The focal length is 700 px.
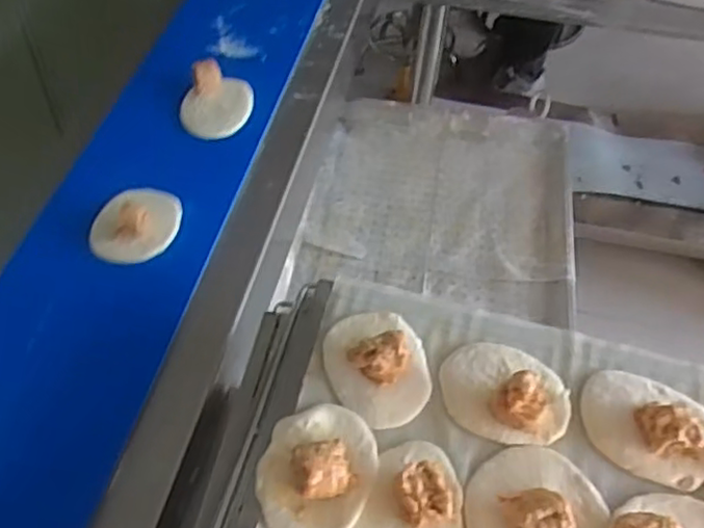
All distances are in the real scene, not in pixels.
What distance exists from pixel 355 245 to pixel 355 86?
1280 millimetres

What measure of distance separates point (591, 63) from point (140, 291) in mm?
2127

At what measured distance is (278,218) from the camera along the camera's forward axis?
0.784m

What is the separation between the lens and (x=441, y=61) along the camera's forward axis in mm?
2071

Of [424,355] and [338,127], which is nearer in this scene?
[424,355]

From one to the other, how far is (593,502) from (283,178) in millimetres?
481

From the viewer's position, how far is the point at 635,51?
2.381 meters

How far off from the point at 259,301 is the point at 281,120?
0.824 ft

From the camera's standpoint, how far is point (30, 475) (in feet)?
1.977

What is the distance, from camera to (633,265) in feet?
5.924

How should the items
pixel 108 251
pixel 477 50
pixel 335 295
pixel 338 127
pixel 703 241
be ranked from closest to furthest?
pixel 335 295
pixel 108 251
pixel 338 127
pixel 703 241
pixel 477 50

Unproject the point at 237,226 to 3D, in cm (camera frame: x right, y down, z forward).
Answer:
(-12.7, -4.2, 75.9)

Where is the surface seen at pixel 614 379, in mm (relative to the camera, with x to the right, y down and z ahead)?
(205, 91, 564)

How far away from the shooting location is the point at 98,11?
1229 millimetres

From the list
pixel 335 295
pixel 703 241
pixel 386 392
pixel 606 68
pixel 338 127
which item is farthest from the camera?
pixel 606 68

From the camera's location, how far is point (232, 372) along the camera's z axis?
67.5cm

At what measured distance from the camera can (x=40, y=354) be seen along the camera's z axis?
2.073ft

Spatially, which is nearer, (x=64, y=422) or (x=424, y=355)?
(x=424, y=355)

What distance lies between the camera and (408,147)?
3.553 ft

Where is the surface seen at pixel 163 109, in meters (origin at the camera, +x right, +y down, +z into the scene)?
(-0.234, -0.192, 0.846)

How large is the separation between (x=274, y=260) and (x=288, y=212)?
0.075m

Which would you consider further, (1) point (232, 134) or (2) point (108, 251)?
(1) point (232, 134)

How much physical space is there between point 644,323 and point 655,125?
0.528 metres
